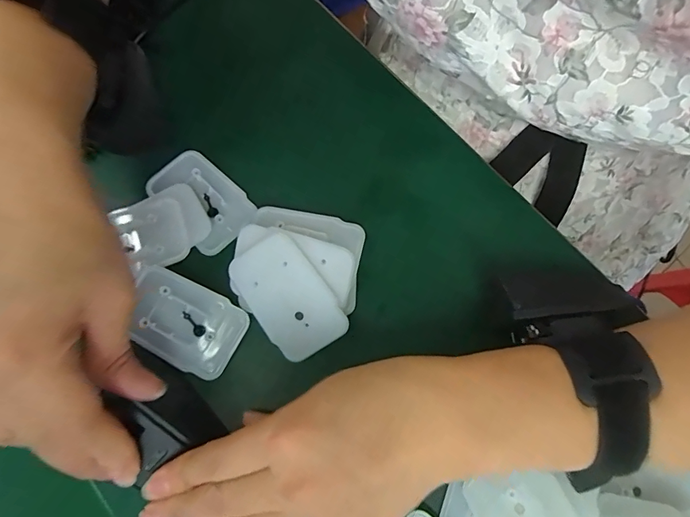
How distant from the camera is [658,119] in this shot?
7.25 inches

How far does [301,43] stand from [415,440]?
32.3 cm

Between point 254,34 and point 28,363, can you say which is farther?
point 254,34

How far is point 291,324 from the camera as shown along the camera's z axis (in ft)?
0.801

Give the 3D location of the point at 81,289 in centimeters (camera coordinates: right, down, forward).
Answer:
(-10.3, 1.2, 17.2)

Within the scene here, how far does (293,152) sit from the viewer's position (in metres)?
0.323

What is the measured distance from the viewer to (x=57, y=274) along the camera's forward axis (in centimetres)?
16.8

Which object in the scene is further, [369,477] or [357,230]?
[357,230]

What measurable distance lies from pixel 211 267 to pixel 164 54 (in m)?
0.169

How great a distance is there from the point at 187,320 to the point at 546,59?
235mm

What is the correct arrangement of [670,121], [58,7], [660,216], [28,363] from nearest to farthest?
1. [28,363]
2. [670,121]
3. [58,7]
4. [660,216]

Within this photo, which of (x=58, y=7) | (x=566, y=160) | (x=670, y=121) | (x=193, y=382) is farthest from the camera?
(x=566, y=160)

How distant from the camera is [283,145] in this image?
32.5 cm

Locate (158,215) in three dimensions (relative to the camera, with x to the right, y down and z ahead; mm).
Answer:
(-113, -26, 265)

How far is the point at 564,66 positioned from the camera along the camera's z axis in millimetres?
197

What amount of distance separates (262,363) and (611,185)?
0.907 ft

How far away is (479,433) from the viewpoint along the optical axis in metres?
0.173

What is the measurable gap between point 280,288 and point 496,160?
0.177m

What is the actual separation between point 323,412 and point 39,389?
0.105 m

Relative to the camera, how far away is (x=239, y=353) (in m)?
0.250

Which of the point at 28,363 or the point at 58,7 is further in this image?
the point at 58,7

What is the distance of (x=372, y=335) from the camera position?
0.822 feet

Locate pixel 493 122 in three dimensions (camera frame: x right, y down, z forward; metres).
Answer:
(0.106, -0.097, 0.298)
